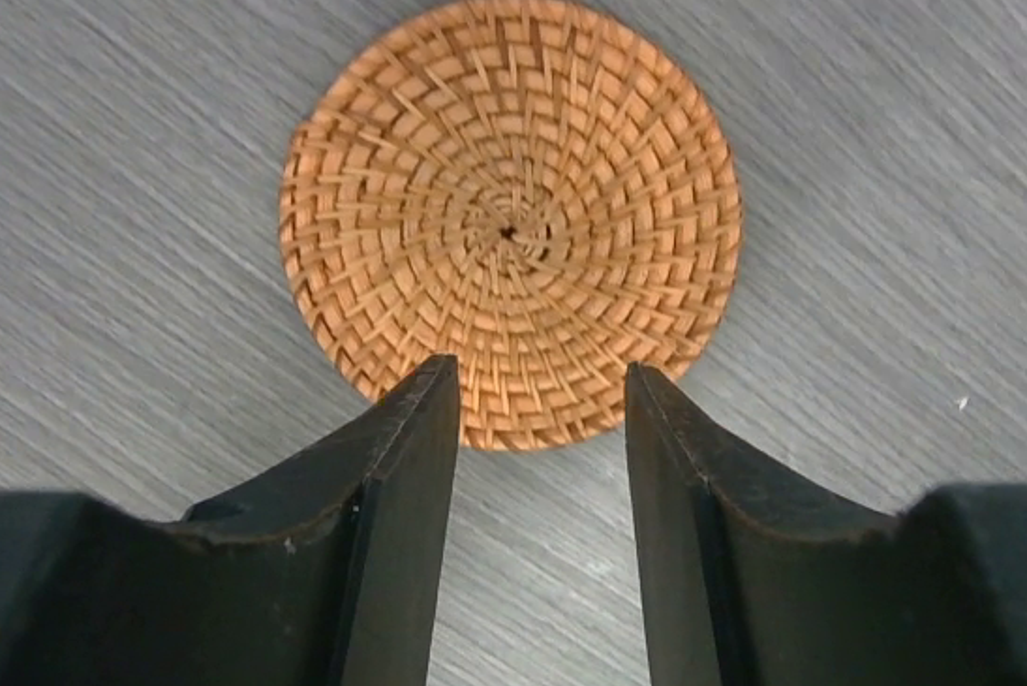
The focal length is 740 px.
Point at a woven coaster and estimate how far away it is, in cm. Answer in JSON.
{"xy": [509, 192], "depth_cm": 16.9}
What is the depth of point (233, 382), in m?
0.183
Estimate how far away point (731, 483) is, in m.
0.084
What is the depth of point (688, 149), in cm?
16.8
